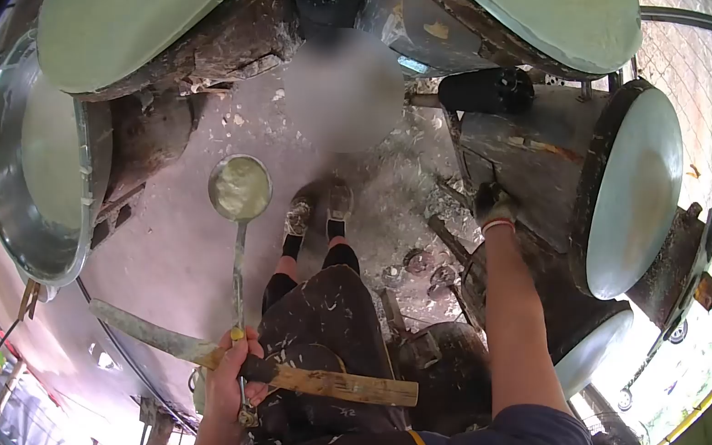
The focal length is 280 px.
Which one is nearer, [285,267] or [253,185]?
[253,185]

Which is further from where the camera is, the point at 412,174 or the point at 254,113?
the point at 412,174

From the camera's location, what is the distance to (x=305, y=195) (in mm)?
1020

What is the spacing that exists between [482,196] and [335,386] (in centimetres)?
50.1

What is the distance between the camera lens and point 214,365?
0.802 ft

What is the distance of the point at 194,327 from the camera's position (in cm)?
127.6

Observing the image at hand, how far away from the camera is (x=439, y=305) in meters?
1.387

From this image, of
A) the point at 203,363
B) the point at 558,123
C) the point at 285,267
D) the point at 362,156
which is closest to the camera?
the point at 203,363

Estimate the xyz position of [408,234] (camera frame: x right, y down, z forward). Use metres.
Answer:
(0.225, 0.050, 1.191)

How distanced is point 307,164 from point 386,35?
0.679 meters

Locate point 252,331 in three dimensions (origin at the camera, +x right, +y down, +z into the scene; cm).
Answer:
(-12.2, 12.5, 29.6)

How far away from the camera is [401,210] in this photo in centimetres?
114.5

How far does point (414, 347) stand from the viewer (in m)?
0.963

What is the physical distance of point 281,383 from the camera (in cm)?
25.4

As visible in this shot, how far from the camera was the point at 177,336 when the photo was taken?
25.0 centimetres

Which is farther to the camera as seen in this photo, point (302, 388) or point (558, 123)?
point (558, 123)

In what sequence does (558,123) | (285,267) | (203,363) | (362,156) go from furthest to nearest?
1. (362,156)
2. (285,267)
3. (558,123)
4. (203,363)

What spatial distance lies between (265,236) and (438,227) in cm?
68.6

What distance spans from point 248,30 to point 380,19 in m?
0.207

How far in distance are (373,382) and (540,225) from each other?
42.5 cm

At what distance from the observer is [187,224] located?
1.065 meters

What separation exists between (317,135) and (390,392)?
90.2 cm

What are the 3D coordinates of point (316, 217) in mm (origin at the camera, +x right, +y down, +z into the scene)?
(-152, -19, 1067)
